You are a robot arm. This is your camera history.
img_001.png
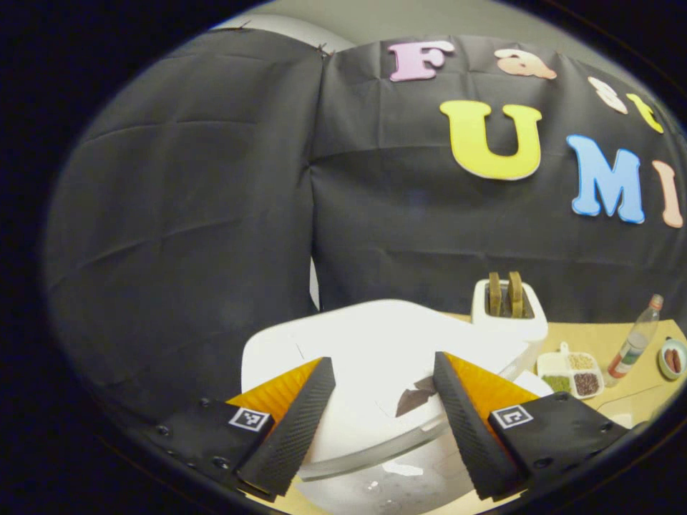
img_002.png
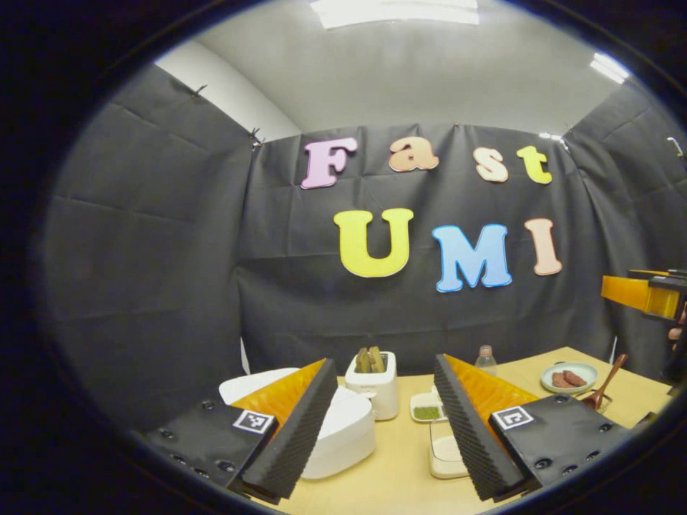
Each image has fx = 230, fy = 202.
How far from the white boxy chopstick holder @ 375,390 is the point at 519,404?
Somewhere around 52.9 cm.

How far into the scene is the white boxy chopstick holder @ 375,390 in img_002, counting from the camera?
Maybe 48.1 cm.

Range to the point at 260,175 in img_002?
It's 122.1 cm away.

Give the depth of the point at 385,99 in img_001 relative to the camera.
Approximately 66.5 cm.

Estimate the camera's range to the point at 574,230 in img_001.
Close to 42.4 cm.

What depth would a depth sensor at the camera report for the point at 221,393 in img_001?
The point at 221,393 in img_001 sits about 66.1 cm away.

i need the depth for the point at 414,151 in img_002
101.8 cm or so.

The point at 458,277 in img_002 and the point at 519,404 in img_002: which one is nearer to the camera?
Looks like the point at 519,404 in img_002.

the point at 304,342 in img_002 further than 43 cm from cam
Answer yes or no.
Yes.

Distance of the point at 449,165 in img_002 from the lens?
About 95.2 cm.

